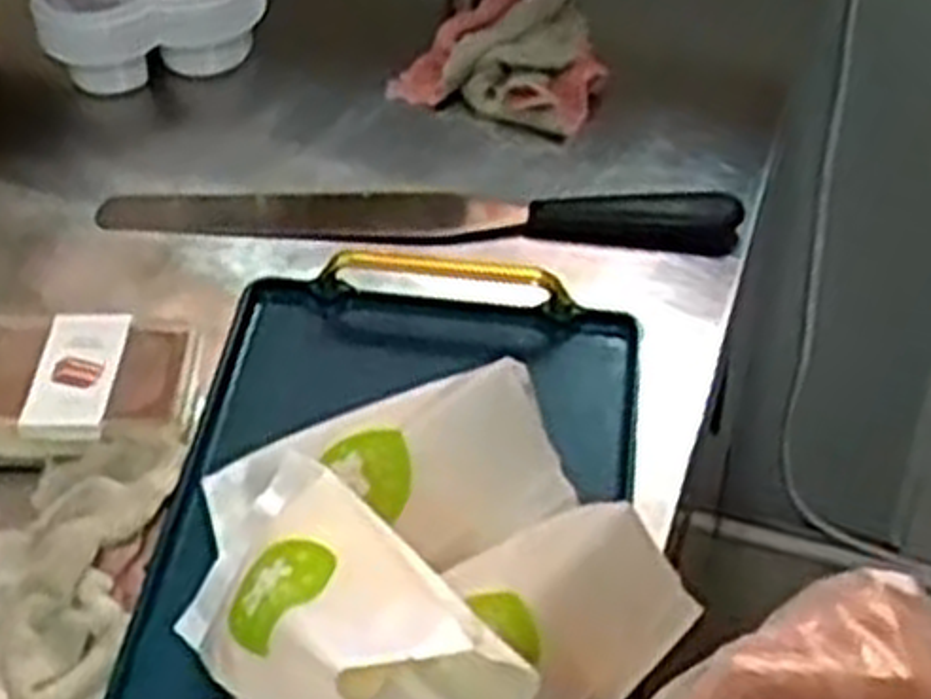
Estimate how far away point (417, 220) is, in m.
0.826
